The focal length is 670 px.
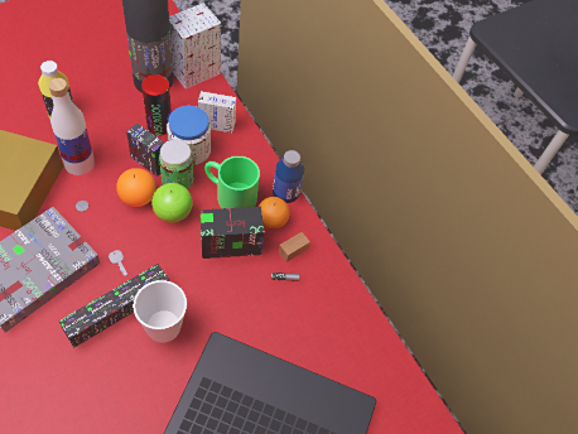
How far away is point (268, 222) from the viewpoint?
1267 millimetres

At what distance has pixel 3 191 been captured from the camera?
1.208 m

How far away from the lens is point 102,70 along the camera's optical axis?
4.842 ft

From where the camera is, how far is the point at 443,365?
1.742 meters

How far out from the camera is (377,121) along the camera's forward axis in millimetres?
1555

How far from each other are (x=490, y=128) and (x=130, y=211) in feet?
2.264

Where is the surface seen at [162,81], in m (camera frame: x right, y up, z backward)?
(-0.248, 0.265, -1.298)

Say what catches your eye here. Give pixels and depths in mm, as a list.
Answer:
- box [5,179]: 1222 mm
- jar [191,130]: 1288 mm
- cup [160,309]: 1184 mm

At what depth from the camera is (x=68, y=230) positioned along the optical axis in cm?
122.0

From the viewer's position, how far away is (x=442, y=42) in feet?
8.336

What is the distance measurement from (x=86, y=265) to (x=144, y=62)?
0.445 metres

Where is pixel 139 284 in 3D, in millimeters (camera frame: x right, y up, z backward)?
(-262, -118, -1167)

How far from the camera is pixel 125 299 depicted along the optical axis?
114.9cm
